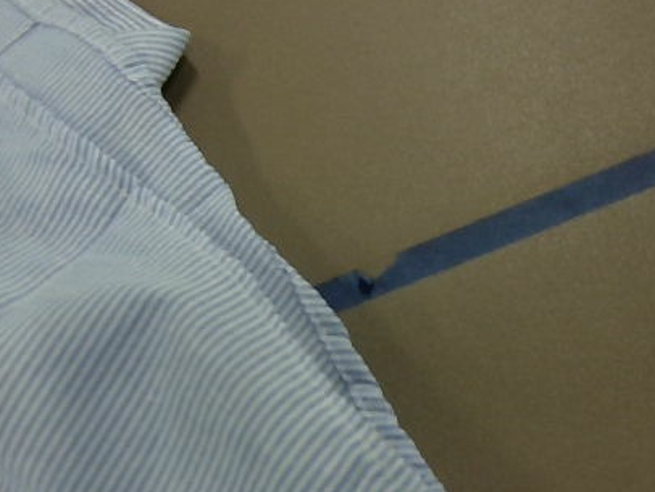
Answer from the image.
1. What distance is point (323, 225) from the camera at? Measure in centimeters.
20.9 centimeters
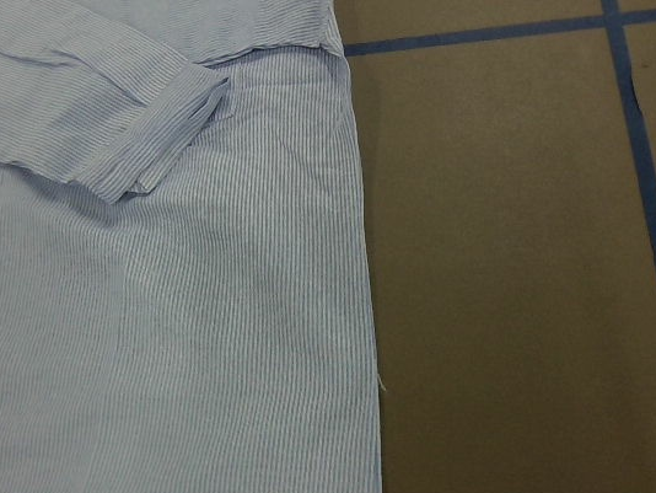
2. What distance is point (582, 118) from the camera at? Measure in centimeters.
34.1 centimeters
